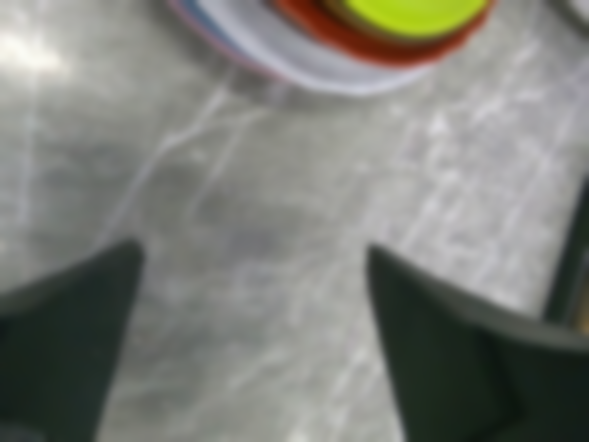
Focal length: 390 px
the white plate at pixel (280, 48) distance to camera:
15 cm
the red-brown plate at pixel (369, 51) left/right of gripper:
Right
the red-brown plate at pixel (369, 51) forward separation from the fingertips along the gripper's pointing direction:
5 cm
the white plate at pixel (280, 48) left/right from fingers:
Right by 1 cm
